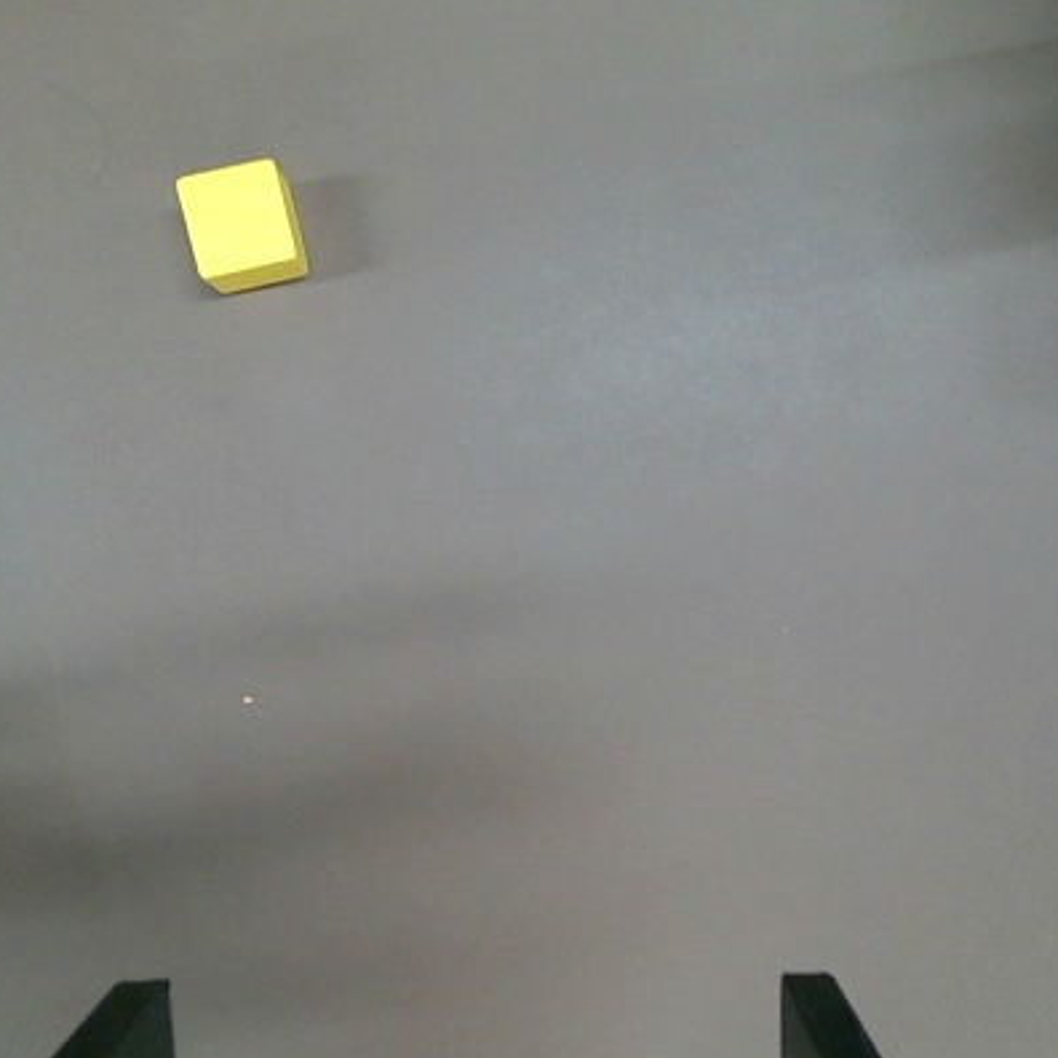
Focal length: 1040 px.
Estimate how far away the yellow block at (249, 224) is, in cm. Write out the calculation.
True span ≈ 5.3 cm
Edges: (191, 239), (295, 213)
Span in the image = √((295 - 191)² + (239 - 213)²) = 107 px
Depth = focal length × true span / span in the image = 1040 × 5.3 / 107 = 51.5 cm
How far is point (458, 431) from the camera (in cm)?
56.7
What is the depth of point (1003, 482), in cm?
57.0
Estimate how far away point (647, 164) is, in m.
0.548
